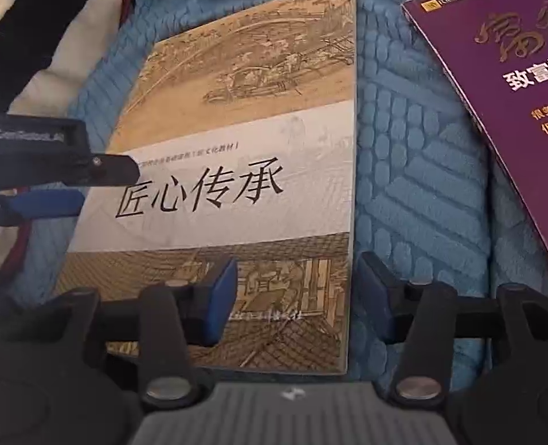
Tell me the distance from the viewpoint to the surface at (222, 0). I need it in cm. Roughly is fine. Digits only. 32
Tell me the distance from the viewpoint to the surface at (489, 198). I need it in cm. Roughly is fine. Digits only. 16
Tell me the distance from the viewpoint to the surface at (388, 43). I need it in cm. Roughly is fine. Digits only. 22
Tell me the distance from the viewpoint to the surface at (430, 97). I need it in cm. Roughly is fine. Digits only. 19
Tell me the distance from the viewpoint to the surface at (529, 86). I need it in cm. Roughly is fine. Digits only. 16
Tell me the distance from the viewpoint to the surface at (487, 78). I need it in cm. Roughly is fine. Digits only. 17
